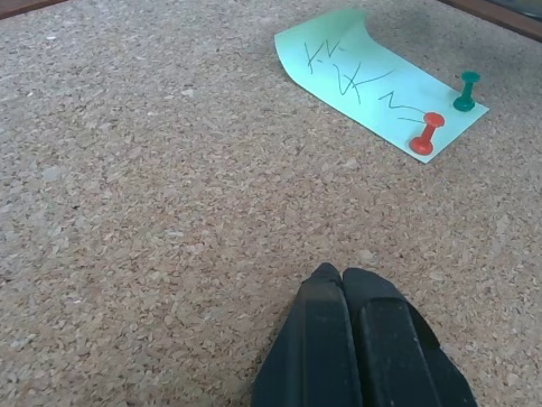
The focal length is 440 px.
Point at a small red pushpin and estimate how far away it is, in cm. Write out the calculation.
Location: (421, 145)
Opposite edges: (418, 153), (438, 113)
Size in pixels = √((438 - 418)² + (153 - 113)²) = 45 px
True size ≈ 1.4 cm
Distance from the camera = focal length × true size / size in pixels = 440 × 1.4 / 45 = 13.7 cm
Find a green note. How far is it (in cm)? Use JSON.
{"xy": [329, 53], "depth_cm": 17.9}
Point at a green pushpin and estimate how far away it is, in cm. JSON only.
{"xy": [464, 103], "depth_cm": 16.7}
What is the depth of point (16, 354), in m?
0.087
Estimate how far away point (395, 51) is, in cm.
19.1
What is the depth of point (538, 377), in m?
0.101
